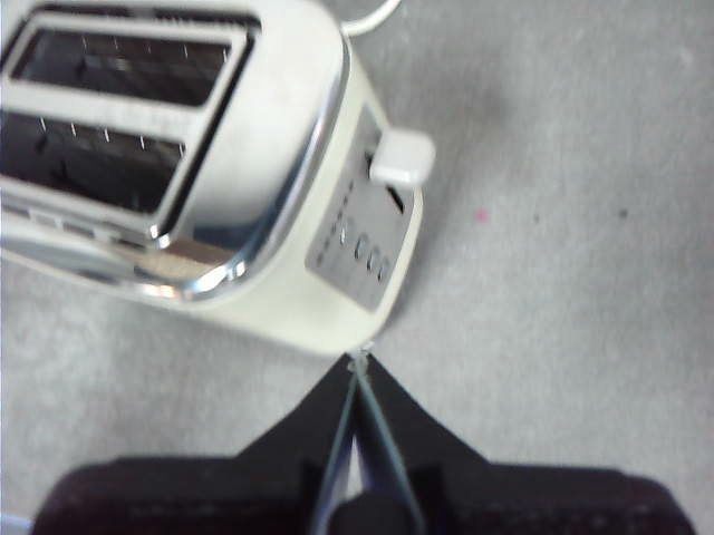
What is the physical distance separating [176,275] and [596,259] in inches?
10.26

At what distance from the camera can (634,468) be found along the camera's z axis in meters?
0.292

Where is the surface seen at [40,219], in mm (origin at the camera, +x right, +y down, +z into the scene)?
(-150, -22, 233)

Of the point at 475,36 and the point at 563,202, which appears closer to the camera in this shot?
the point at 563,202

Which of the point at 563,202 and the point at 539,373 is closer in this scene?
the point at 539,373

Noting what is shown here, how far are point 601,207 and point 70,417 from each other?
17.49 inches

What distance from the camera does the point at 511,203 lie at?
0.359m

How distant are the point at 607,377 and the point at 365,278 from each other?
16.2cm

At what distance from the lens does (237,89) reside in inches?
8.63

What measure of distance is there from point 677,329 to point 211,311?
271mm

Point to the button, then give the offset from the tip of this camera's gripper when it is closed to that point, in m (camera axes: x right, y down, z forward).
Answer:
(402, 158), offset (0.017, -0.077, 0.104)

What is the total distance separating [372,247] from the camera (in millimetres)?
278

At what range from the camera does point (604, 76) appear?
36.4 cm

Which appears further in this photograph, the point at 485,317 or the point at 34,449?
the point at 34,449

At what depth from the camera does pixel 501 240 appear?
0.353 metres

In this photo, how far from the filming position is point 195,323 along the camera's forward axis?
410 millimetres

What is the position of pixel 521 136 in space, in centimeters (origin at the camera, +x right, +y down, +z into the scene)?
(11.4, -9.5, 37.0)

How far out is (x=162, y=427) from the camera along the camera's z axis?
1.288 feet
